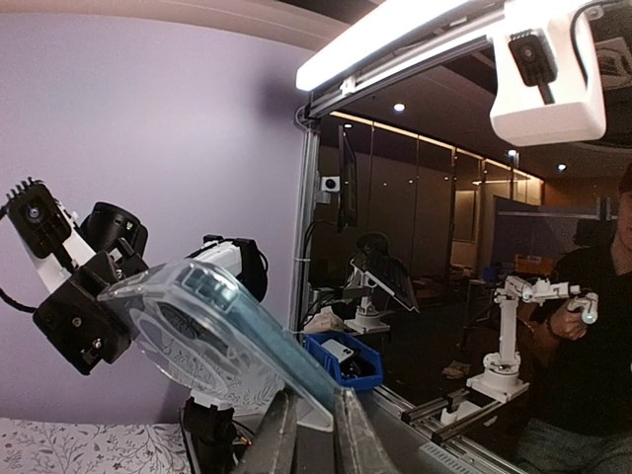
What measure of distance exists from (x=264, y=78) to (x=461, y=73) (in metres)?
3.004

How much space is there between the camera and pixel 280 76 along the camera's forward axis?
2.499ft

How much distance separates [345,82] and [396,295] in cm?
44.6

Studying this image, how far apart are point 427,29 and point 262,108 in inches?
18.40

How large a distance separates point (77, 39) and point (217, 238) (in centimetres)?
56.9

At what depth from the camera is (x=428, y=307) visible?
4.495 m

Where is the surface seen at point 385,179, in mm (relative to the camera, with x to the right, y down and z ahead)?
(891, -647, 4028)

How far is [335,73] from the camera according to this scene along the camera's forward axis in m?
0.549

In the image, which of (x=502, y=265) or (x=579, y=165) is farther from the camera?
(x=579, y=165)

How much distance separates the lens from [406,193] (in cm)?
418.5

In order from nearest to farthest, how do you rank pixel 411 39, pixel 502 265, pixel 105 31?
1. pixel 411 39
2. pixel 105 31
3. pixel 502 265

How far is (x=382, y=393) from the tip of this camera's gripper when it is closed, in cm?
90.7

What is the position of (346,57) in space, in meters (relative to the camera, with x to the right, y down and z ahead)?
(0.055, -0.286, 0.502)

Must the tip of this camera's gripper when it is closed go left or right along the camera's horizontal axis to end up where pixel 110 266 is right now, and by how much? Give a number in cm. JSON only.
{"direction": "left", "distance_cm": 14.1}

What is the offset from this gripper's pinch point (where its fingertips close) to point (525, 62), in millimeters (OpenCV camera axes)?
(193, -206, 144)

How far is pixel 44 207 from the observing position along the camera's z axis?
18.6 centimetres

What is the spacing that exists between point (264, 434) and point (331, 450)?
68.0cm

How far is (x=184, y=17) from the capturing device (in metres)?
1.888

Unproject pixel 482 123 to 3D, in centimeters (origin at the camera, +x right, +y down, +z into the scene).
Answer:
(217.7, -138.9, 380.5)

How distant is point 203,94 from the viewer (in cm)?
68.5

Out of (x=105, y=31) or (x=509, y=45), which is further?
(x=105, y=31)

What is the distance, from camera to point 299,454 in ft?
1.925

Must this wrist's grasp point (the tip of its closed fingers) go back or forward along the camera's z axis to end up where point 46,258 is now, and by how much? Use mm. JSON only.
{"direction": "forward", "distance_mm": 105}

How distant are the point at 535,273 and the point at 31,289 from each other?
132.08 inches

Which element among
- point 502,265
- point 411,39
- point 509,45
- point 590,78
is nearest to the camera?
point 590,78

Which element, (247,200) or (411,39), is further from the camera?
(247,200)

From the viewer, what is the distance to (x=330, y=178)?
79.7cm
